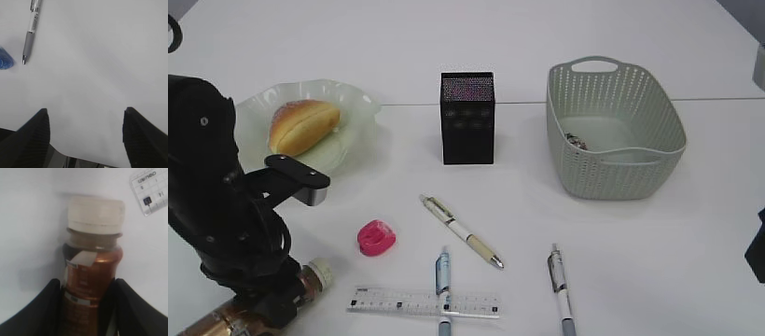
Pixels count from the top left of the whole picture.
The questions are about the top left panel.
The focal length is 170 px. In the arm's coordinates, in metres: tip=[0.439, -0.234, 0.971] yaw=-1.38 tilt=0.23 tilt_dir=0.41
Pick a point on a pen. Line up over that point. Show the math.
Pen: at (31, 29)
Where the gripper would land: (88, 69)
Error right in the picture ≈ -0.095 m
Error up in the picture ≈ 0.066 m
Picture right, in the arm's axes = (cos(yaw), sin(yaw)) = (cos(-1.38), sin(-1.38)) = (0.190, -0.982)
Picture up, in the arm's axes = (-sin(yaw), cos(yaw)) = (0.982, 0.190)
Move = error right * picture right + error up * picture up = -0.095 * (0.190, -0.982) + 0.066 * (0.982, 0.190) = (0.047, 0.106) m
Target = tip + move = (0.439, -0.234) + (0.047, 0.106) = (0.486, -0.128) m
Length of the move = sqrt(0.047^2 + 0.106^2) = 0.116 m
Lined up before moving (within 0.02 m)? 0.116 >= 0.02, so no
